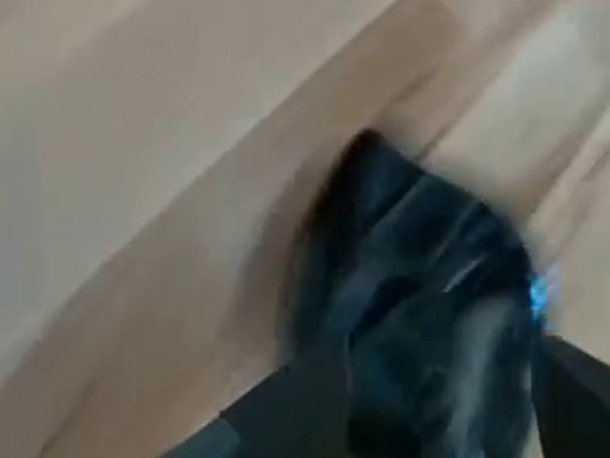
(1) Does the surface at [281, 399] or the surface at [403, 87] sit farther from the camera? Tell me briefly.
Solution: The surface at [403, 87], it's more distant.
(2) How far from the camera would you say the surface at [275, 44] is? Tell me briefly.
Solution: It's 7.4 in away.
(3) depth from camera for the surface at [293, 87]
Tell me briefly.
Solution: About 7.4 in.
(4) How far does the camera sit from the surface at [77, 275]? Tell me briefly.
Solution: About 6.2 in.
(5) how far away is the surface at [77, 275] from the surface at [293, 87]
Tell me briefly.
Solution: 3.1 in
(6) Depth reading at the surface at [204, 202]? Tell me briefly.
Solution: Somewhere near 6.8 in.
